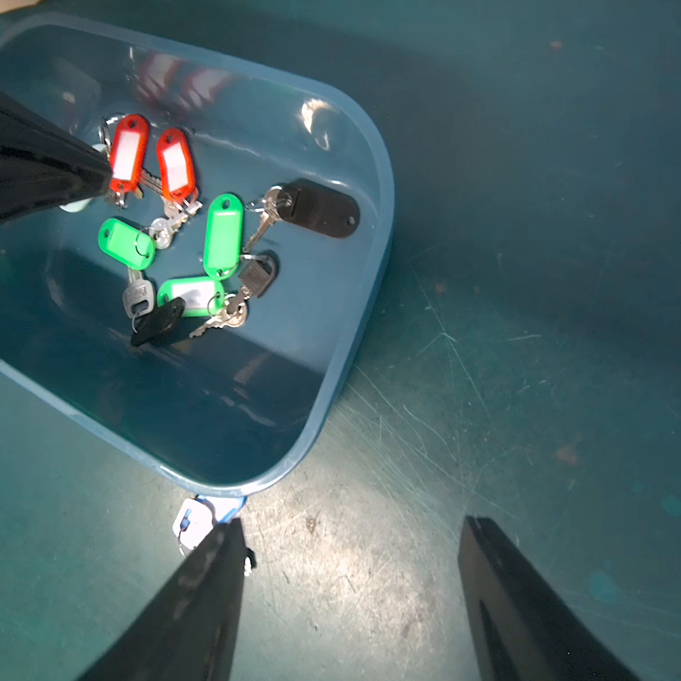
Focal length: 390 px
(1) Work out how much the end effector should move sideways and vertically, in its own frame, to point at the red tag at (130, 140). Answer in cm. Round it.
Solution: 14 centimetres left, then 8 centimetres up.
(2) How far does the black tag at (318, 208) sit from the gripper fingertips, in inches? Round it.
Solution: 7 inches.
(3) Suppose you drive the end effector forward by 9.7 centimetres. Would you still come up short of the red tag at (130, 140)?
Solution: Yes.
